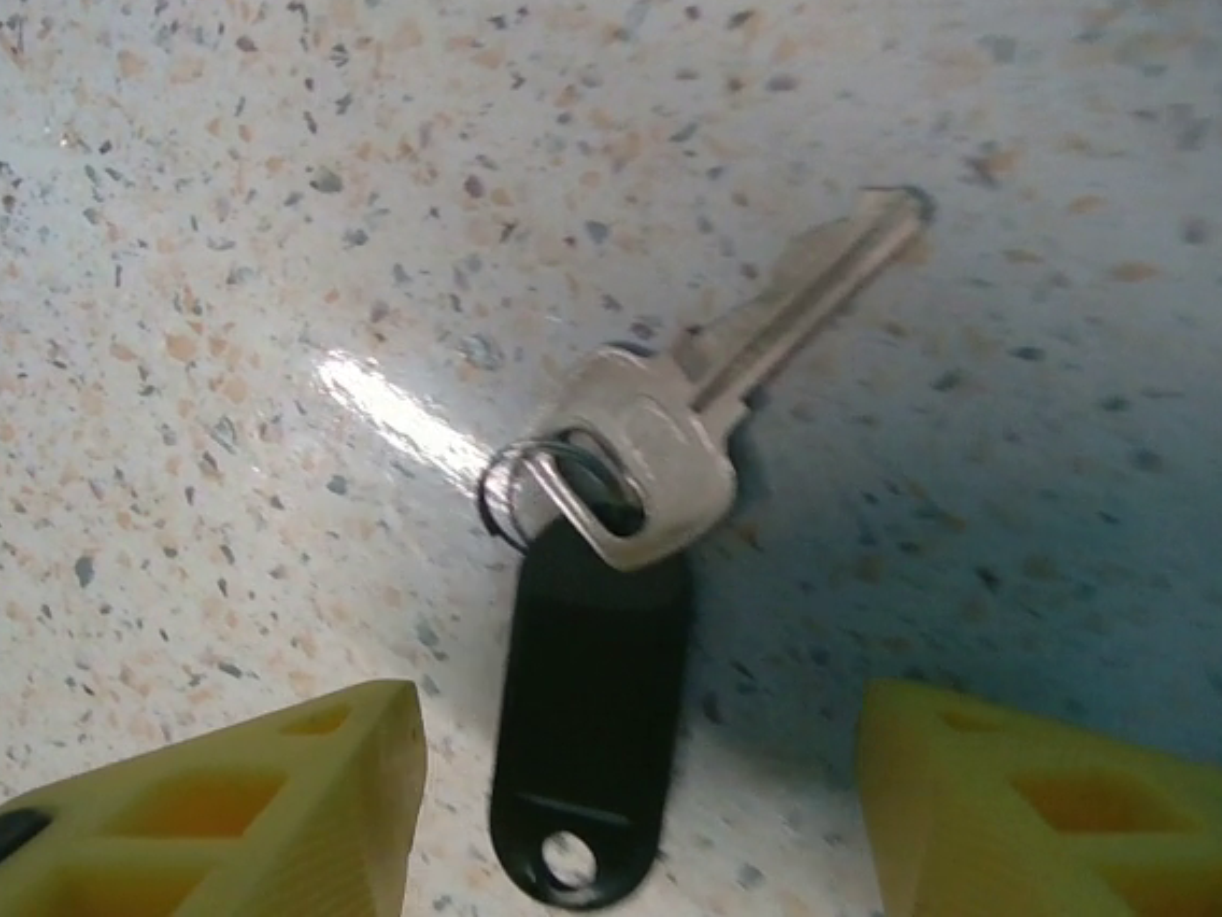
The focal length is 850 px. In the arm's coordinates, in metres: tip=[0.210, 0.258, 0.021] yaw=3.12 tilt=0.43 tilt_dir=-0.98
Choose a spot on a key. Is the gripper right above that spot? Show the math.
Key: pixel (661, 412)
Where the gripper would land: (648, 700)
Error right in the picture ≈ 0.001 m
Error up in the picture ≈ 0.034 m
Picture right, in the arm's axes = (cos(yaw), sin(yaw)) = (cos(3.12), sin(3.12)) = (-1.000, 0.022)
Picture up, in the arm's axes = (-sin(yaw), cos(yaw)) = (-0.022, -1.000)
Move = error right × picture right + error up × picture up = 0.001 × (-1.000, 0.022) + 0.034 × (-0.022, -1.000) = (-0.002, -0.034) m
Goal = tip + move = (0.210, 0.258) + (-0.002, -0.034) = (0.208, 0.224) m
Length of the move = √((-0.002)² + (-0.034)²) = 0.034 m
Lined up (within 0.02 m)? 0.034 ≥ 0.02, so no
